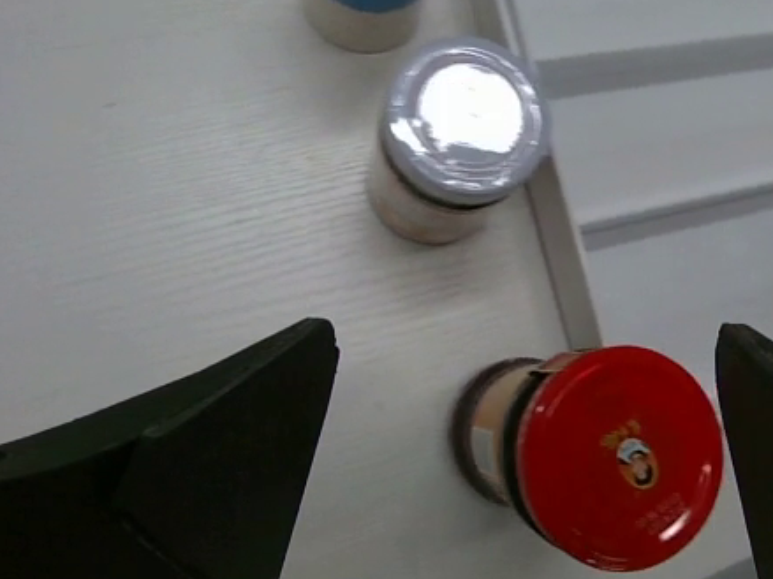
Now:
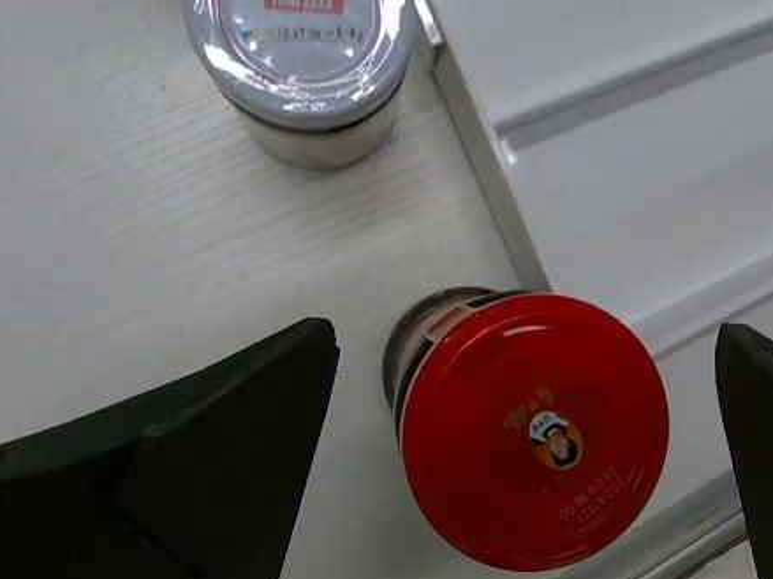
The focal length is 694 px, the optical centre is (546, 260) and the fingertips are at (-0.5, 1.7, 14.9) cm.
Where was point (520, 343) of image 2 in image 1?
[619, 381]
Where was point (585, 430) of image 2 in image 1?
[660, 458]
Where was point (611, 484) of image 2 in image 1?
[676, 507]
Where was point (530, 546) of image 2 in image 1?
[610, 546]
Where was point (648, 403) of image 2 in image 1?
[708, 446]
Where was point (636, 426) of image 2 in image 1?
[698, 462]
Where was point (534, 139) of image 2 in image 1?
[603, 244]
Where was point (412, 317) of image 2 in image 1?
[487, 376]
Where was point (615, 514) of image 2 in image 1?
[675, 533]
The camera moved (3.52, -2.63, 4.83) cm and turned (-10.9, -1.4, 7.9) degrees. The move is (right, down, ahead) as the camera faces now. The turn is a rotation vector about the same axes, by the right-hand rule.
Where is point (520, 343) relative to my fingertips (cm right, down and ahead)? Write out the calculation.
Same point in image 1: (619, 381)
Lens distortion: small
Corrected for the turn = (619, 381) rotated by (10.9, 1.4, -7.9) degrees = (642, 236)
Disparity in x = 642 - 520 = 122 px
Pixels from centre = 642 - 546 = 96 px
Depth = (focal length * move right - pixels from centre * move ahead) / disparity = (694 * 3.52 - 96 * 4.83) / 122 = (2442.88 - 463.68) / 122 = 1979.2 / 122 = 16.2 cm
Right of the camera = (x - centre x) * depth / focal length = (520 - 546) * 16.2 / 694 = -0.6 cm
Down from the camera = (y - centre y) * depth / focal length = (343 - 260) * 16.2 / 694 = 1.9 cm
Offset = (right, down, depth) - fingertips = (-0.6, 1.9, 16.2) - (-0.5, 1.7, 14.9) = (-0.1, 0.2, 1.3) cm
Between the fingers? maybe
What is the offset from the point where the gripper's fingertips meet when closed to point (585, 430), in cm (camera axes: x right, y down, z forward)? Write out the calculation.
Same point in image 1: (660, 458)
Lens distortion: small
Corrected for the turn = (660, 458) rotated by (10.9, 1.4, -7.9) degrees = (690, 304)
Disparity in y = 304 - 430 = -126 px
Pixels from centre = 304 - 260 = 44 px
Depth = (focal length * move down - pixels from centre * move ahead) / disparity = (694 * (-2.63) - 44 * 4.83) / (-126) = (-1825.22 - 212.52) / (-126) = -2037.74 / (-126) = 16.2 cm
Right of the camera = (x - centre x) * depth / focal length = (585 - 546) * 16.2 / 694 = 0.9 cm
Down from the camera = (y - centre y) * depth / focal length = (430 - 260) * 16.2 / 694 = 4.0 cm
Offset = (right, down, depth) - fingertips = (0.9, 4.0, 16.2) - (-0.5, 1.7, 14.9) = (1.4, 2.3, 1.3) cm
Between the fingers? no
